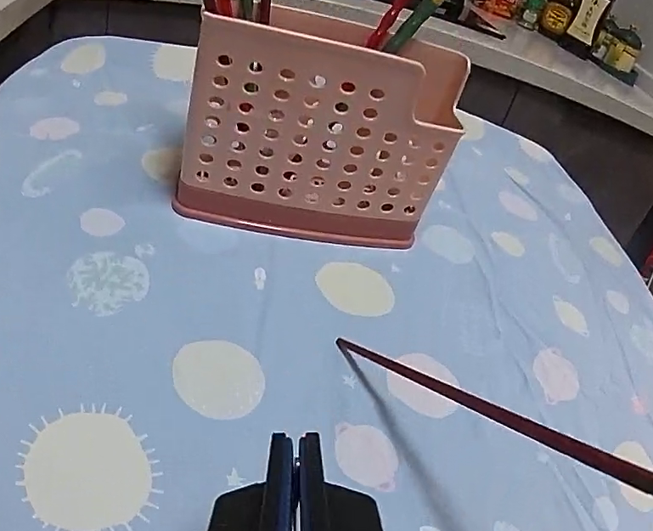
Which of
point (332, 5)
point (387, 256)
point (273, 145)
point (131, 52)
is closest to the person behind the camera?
point (273, 145)

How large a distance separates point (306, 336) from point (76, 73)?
39.3cm

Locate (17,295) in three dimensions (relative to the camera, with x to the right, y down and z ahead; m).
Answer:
(-0.176, 0.014, 0.261)

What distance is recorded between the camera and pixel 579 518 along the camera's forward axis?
25.8 cm

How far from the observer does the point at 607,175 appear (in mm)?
1034

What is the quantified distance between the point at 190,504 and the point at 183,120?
13.60 inches

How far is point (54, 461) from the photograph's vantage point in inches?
8.04

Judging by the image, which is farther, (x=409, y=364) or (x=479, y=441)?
(x=409, y=364)

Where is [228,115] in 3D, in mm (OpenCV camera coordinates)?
(-60, -94, 314)

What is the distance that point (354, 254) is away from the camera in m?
0.378

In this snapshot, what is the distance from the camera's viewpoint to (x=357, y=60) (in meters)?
0.293

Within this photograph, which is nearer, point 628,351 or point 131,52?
point 628,351

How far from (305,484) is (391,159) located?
0.913 ft

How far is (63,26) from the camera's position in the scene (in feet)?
2.274

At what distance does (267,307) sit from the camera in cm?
31.5

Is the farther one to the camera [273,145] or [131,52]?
[131,52]

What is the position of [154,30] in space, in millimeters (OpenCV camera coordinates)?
(-263, -376, 732)

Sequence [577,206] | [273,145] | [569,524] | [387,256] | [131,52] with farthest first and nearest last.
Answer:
[577,206], [131,52], [387,256], [273,145], [569,524]

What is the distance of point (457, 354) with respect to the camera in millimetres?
330

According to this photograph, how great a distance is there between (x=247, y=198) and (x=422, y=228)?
15.4 cm

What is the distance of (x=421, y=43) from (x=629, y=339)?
0.997ft

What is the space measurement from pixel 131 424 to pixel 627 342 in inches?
15.77

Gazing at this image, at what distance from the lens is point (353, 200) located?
1.199 ft
